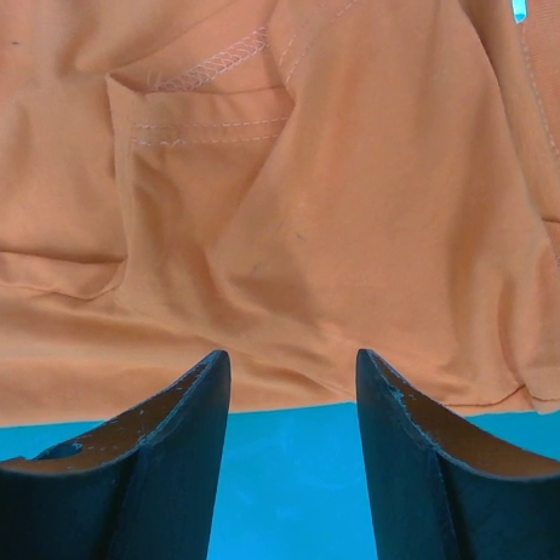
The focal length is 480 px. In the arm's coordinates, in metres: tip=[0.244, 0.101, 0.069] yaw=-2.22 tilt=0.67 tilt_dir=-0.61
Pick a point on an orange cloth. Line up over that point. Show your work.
Orange cloth: pixel (289, 184)
Going straight down, the gripper lands at: (298, 317)
Gap right in the picture ≈ -0.004 m
Gap up in the picture ≈ 0.055 m
Picture right, in the arm's axes = (cos(yaw), sin(yaw)) = (cos(-2.22), sin(-2.22)) = (-0.605, -0.797)
Picture up, in the arm's axes = (-sin(yaw), cos(yaw)) = (0.797, -0.605)
Move = gap right × picture right + gap up × picture up = -0.004 × (-0.605, -0.797) + 0.055 × (0.797, -0.605) = (0.046, -0.030) m
Goal = tip + move = (0.244, 0.101) + (0.046, -0.030) = (0.290, 0.071) m
Length of the move = √(0.046² + (-0.030)²) = 0.055 m
Lined up to begin with (within 0.02 m)? 0.055 ≥ 0.02, so no
